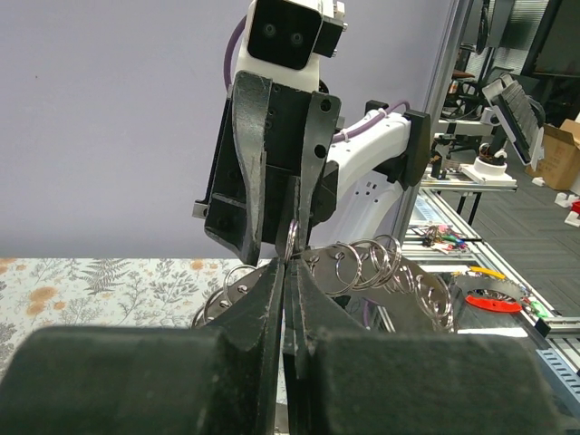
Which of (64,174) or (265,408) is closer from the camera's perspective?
(265,408)

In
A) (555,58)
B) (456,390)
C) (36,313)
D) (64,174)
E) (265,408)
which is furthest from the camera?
(555,58)

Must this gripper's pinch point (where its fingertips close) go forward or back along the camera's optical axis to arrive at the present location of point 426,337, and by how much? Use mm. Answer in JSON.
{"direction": "back", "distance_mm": 116}

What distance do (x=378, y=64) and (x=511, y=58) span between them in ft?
15.609

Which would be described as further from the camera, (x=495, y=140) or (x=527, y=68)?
(x=527, y=68)

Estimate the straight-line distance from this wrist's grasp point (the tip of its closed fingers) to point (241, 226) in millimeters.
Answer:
64

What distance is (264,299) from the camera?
0.316 ft

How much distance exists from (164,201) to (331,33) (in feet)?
2.171

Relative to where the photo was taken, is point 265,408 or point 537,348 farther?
point 537,348

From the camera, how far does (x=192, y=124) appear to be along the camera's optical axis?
720 mm

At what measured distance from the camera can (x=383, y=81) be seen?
716 mm

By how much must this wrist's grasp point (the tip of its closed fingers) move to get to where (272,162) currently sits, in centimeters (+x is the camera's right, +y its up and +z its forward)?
(-0.9, 5.6, 7.3)

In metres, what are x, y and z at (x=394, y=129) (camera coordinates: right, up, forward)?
(0.136, 0.124, 0.466)

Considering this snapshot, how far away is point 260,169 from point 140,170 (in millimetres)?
655

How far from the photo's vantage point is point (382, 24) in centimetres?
66.4

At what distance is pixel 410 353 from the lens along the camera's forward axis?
0.106ft

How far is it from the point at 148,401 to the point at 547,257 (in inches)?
122.66

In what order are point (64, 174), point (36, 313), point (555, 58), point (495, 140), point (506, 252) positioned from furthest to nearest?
1. point (555, 58)
2. point (506, 252)
3. point (495, 140)
4. point (64, 174)
5. point (36, 313)

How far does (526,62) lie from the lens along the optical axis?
420.4 centimetres

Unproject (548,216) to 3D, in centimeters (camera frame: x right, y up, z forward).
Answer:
(229.5, 5.5, 311.4)

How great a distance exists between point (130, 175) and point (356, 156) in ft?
1.794

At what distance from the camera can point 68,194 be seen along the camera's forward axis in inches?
30.14

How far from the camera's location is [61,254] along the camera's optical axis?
32.83 inches

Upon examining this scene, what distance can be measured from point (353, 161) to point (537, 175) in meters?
4.454

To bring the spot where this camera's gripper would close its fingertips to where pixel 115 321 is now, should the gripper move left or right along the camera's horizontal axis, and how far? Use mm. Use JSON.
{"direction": "left", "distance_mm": 321}

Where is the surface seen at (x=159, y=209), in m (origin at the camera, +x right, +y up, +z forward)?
(-0.303, 0.029, 0.807)

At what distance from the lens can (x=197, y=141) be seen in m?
0.739
